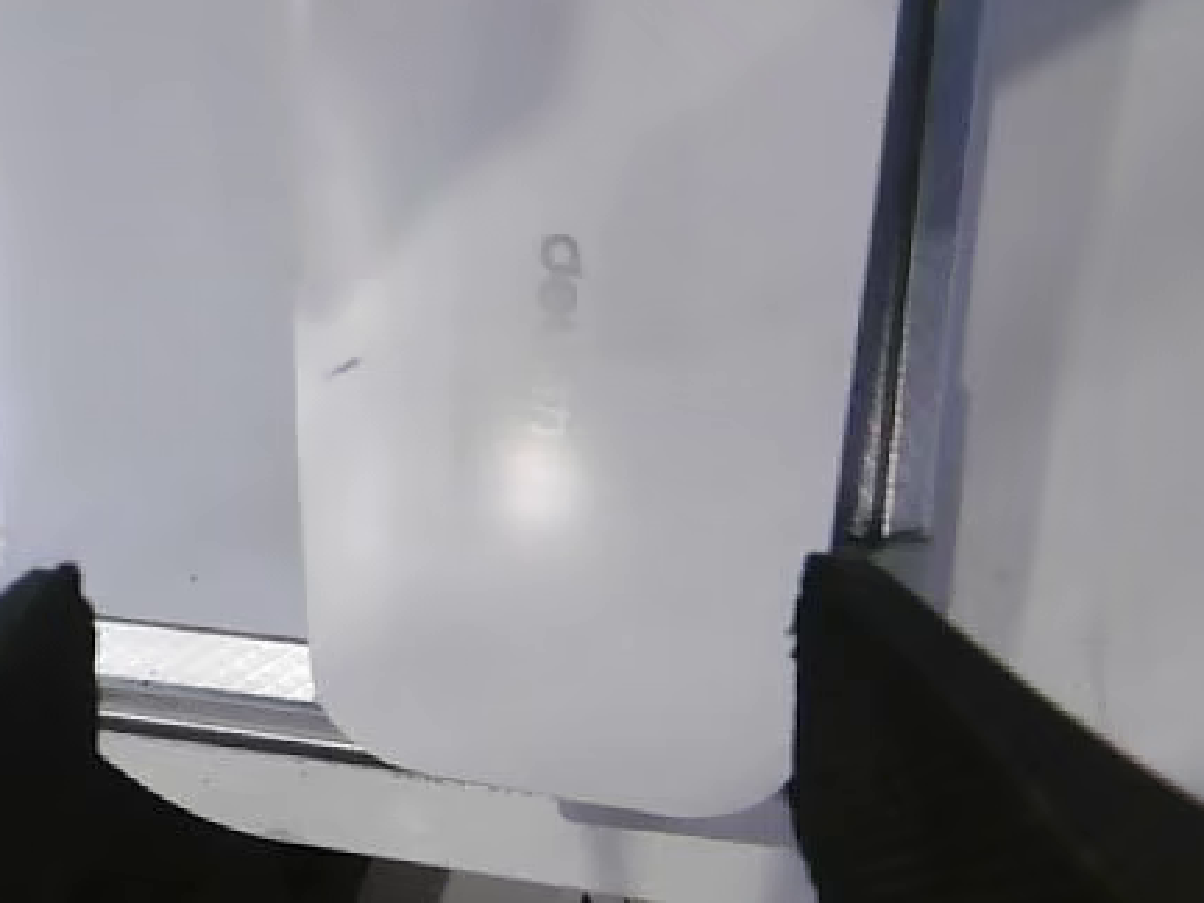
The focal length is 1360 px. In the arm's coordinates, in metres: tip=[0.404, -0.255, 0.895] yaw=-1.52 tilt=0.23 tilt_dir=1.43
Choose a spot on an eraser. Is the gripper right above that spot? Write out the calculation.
Eraser: at (611, 246)
Spot straight below the gripper: (498, 480)
Offset right in the picture: about 0.011 m
Offset up in the picture: about 0.027 m
Picture right, in the arm's axes = (cos(yaw), sin(yaw)) = (cos(-1.52), sin(-1.52)) = (0.051, -0.999)
Picture up, in the arm's axes = (-sin(yaw), cos(yaw)) = (0.999, 0.051)
Move = offset right * picture right + offset up * picture up = 0.011 * (0.051, -0.999) + 0.027 * (0.999, 0.051) = (0.028, -0.010) m
New position = tip + move = (0.404, -0.255) + (0.028, -0.010) = (0.432, -0.265) m
Distance to move = sqrt(0.028^2 + (-0.010)^2) = 0.030 m
Lined up (within 0.02 m)? 0.030 >= 0.02, so no
